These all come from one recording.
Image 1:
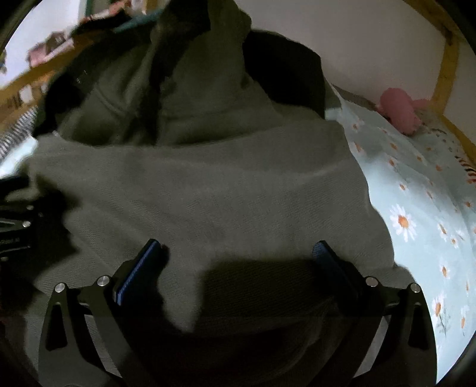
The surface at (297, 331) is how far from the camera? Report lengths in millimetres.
80
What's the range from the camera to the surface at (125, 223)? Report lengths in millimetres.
120
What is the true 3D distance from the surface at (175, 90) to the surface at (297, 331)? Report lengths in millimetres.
246
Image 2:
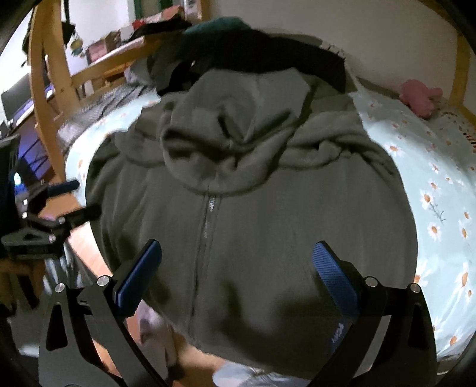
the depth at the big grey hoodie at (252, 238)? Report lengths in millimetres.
198
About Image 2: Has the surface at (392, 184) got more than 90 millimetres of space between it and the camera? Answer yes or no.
yes
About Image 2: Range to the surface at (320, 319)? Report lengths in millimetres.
150
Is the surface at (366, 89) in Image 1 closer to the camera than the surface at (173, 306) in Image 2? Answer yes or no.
no
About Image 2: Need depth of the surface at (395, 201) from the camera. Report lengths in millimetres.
186
